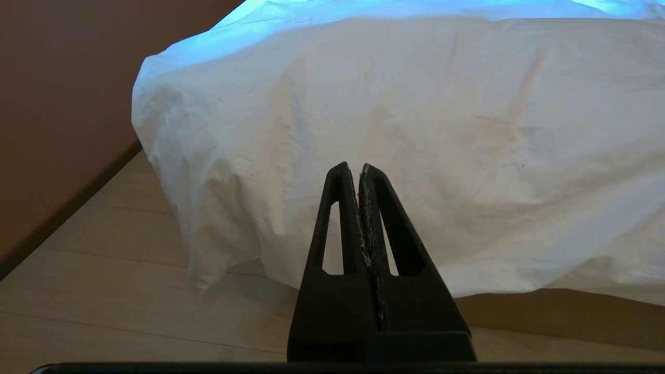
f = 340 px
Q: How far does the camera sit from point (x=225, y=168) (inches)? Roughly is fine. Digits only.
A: 17
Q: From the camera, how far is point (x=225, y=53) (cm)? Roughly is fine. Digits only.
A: 51
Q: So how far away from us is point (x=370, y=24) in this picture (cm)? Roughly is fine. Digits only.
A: 50
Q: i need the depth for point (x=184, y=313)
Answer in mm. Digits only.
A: 821
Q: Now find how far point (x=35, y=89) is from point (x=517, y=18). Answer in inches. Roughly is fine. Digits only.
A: 46
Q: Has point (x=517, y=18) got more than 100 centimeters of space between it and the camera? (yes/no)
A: No.
